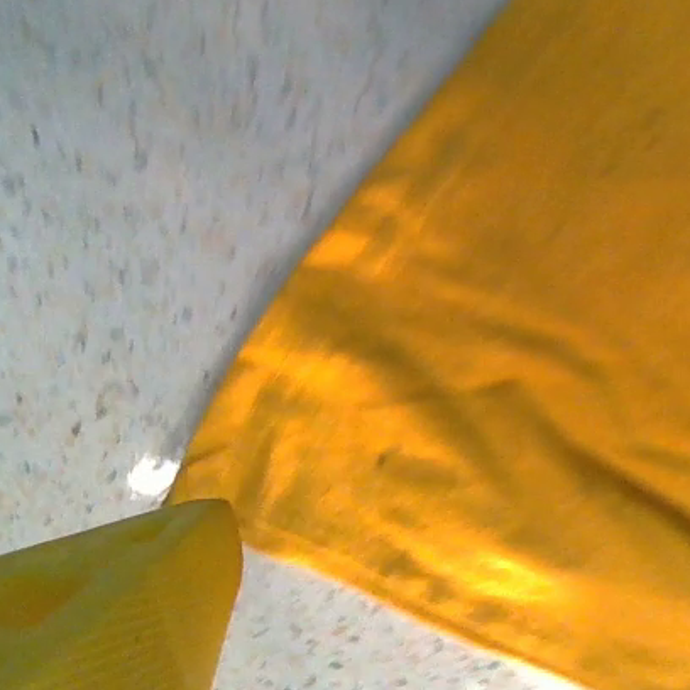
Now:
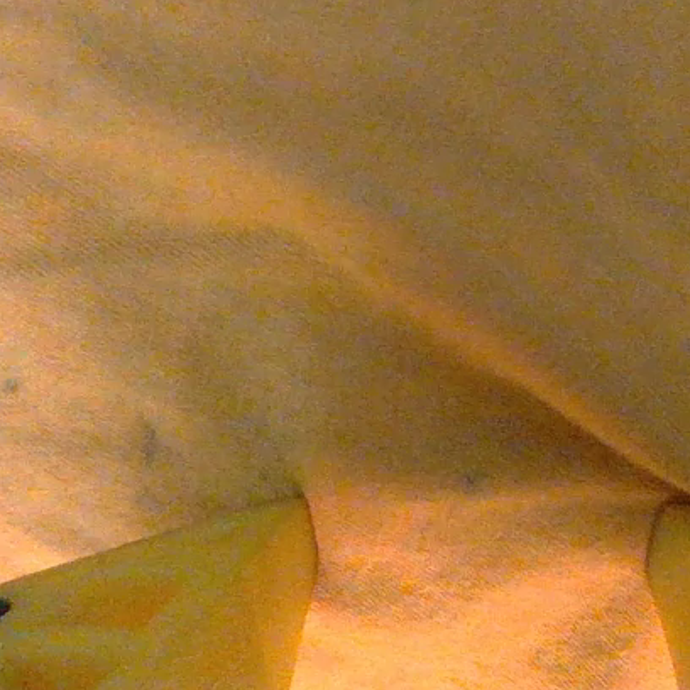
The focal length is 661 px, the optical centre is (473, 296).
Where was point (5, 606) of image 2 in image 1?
on the gripper
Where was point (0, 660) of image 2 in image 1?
on the gripper
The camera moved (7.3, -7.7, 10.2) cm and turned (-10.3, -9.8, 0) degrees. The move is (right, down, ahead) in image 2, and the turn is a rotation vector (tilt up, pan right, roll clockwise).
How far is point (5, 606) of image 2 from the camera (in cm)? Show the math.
In image 1: it moves with the camera, so can't triangulate
Estimated depth ≈ 6.3 cm
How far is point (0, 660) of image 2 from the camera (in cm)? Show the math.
In image 1: it moves with the camera, so can't triangulate
Estimated depth ≈ 5.6 cm
